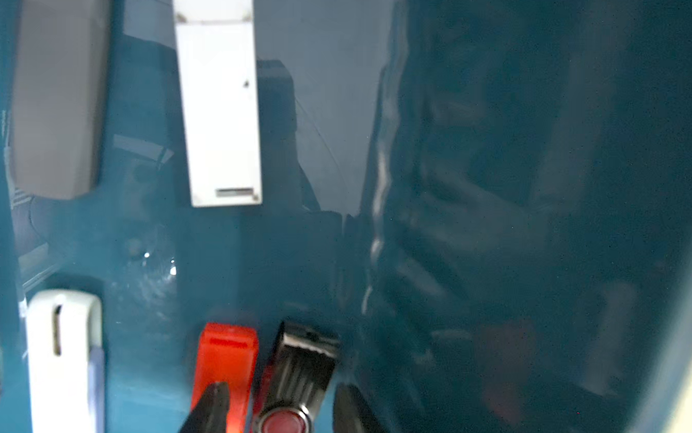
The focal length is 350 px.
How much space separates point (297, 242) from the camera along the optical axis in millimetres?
100

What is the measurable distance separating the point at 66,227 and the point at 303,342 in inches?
2.81

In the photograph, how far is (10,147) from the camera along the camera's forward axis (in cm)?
7.3

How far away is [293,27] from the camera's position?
0.085 meters

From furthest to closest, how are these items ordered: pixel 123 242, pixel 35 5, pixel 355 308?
pixel 355 308 → pixel 123 242 → pixel 35 5

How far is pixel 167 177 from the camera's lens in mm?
86

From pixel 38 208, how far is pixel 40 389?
49mm

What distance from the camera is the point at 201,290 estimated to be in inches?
3.78

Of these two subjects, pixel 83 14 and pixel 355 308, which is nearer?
pixel 83 14

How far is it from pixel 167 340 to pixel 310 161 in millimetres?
65

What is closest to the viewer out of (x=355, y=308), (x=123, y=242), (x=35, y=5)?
(x=35, y=5)

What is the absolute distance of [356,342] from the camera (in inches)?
4.27

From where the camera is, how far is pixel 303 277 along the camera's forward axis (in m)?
0.103

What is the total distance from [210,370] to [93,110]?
7.1 cm

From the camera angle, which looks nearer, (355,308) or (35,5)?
(35,5)

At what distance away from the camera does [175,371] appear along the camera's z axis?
10.1 cm

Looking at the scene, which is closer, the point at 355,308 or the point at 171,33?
the point at 171,33

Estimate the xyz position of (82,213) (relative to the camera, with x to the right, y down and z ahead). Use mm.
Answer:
(-71, -1, 83)

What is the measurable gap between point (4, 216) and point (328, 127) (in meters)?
0.090

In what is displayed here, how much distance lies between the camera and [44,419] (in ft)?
0.288

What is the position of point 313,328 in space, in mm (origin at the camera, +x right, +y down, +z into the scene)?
(-11, 31, 105)

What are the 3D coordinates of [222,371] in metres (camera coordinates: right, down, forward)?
(-0.035, 0.040, 0.093)

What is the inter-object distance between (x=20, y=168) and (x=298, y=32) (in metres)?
0.076
